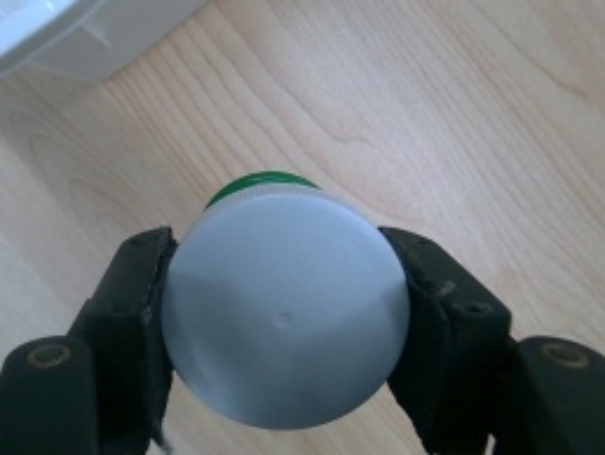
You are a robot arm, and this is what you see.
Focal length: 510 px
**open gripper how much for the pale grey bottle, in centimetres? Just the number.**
3.9

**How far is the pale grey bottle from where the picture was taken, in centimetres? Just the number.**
8.0

